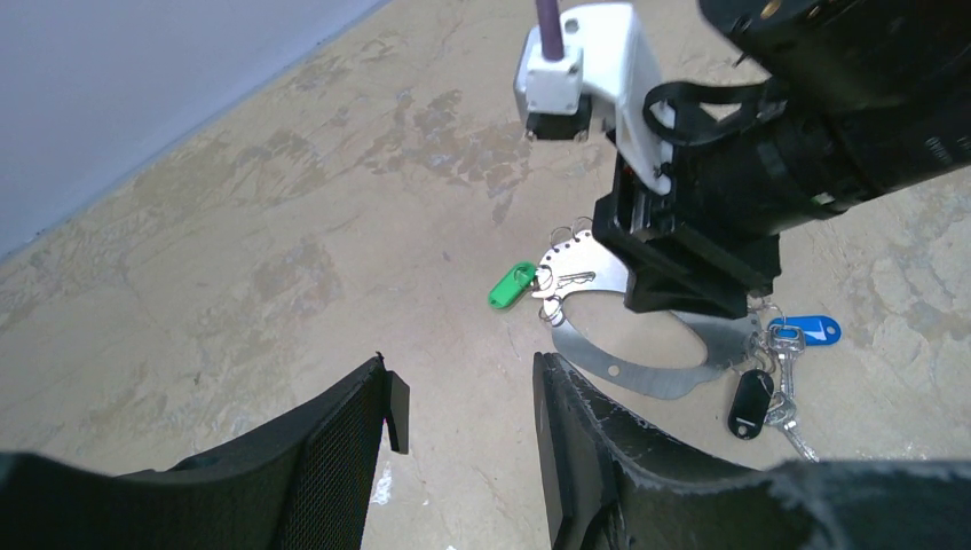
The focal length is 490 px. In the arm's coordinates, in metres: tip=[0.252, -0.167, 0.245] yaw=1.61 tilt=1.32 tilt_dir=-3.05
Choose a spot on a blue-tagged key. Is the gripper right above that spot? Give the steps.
Blue-tagged key: pixel (820, 327)
Going straight down, the gripper lands at: (539, 460)
Offset right in the image ≈ 0.209 m
Offset up in the image ≈ 0.086 m
Image right, in the arm's axes = (cos(yaw), sin(yaw)) = (cos(1.61), sin(1.61)) = (-0.039, 0.999)
Image up, in the arm's axes = (-sin(yaw), cos(yaw)) = (-0.999, -0.039)
Move = offset right × image right + offset up × image up = 0.209 × (-0.039, 0.999) + 0.086 × (-0.999, -0.039) = (-0.094, 0.205) m
Target = tip + move = (0.252, -0.167) + (-0.094, 0.205) = (0.158, 0.038) m
Distance to move = √((-0.094)² + 0.205²) = 0.226 m
Lined up (within 0.02 m)? 0.226 ≥ 0.02, so no
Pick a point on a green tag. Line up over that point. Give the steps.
Green tag: pixel (516, 280)
Going straight down, the gripper lands at: (539, 460)
Offset right in the image ≈ -0.012 m
Offset up in the image ≈ 0.140 m
Image right, in the arm's axes = (cos(yaw), sin(yaw)) = (cos(1.61), sin(1.61)) = (-0.039, 0.999)
Image up, in the arm's axes = (-sin(yaw), cos(yaw)) = (-0.999, -0.039)
Move = offset right × image right + offset up × image up = -0.012 × (-0.039, 0.999) + 0.140 × (-0.999, -0.039) = (-0.139, -0.017) m
Target = tip + move = (0.252, -0.167) + (-0.139, -0.017) = (0.113, -0.184) m
Distance to move = √((-0.139)² + (-0.017)²) = 0.140 m
Lined up before moving (within 0.02 m)? 0.140 ≥ 0.02, so no
